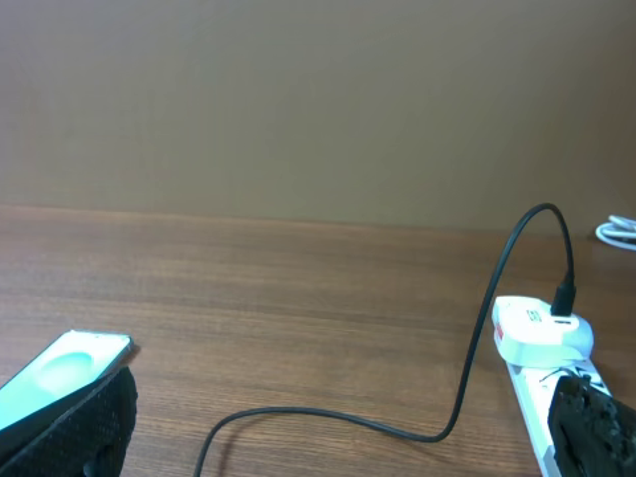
Tell me which of pixel column 84, row 88 and the socket @ column 541, row 338 is more distant from the lens.
My answer is pixel column 84, row 88.
distance camera pixel column 204, row 53
Roughly 22.4 inches.
Along the viewing direction, how far away is pixel column 477, row 45?
Roughly 20.4 inches from the viewpoint.
Is the gap between the camera and pixel column 300, row 335 smaller than 40 inches?
yes
